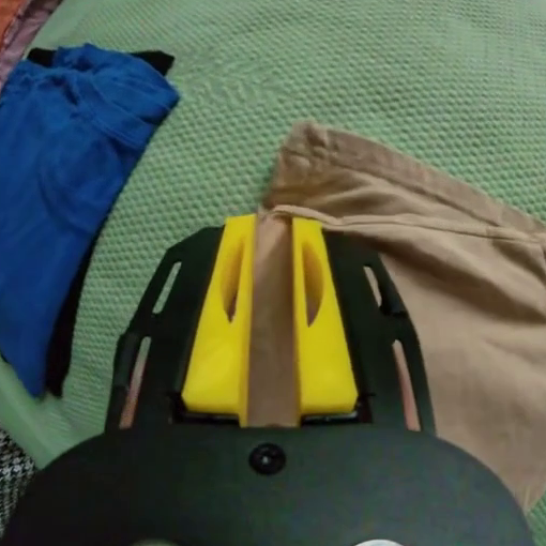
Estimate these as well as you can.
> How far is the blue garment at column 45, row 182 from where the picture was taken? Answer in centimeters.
21.4
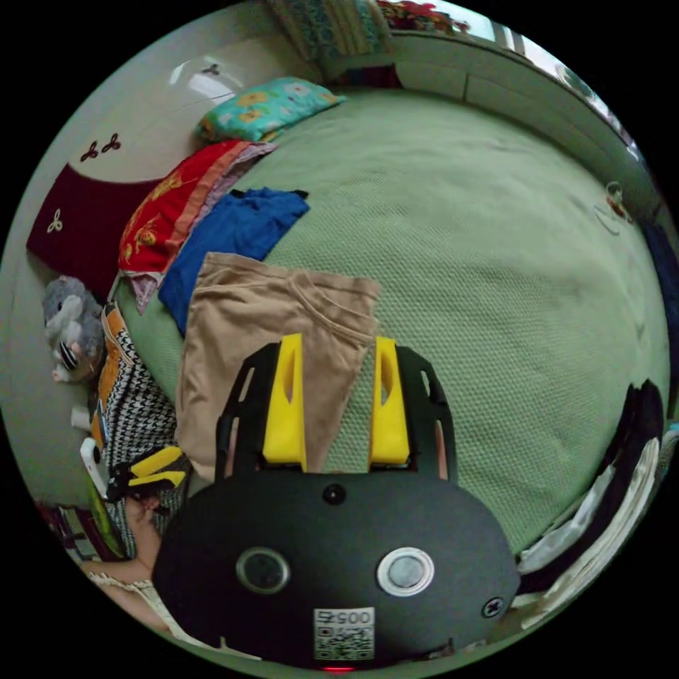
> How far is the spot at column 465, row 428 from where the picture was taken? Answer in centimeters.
18.7
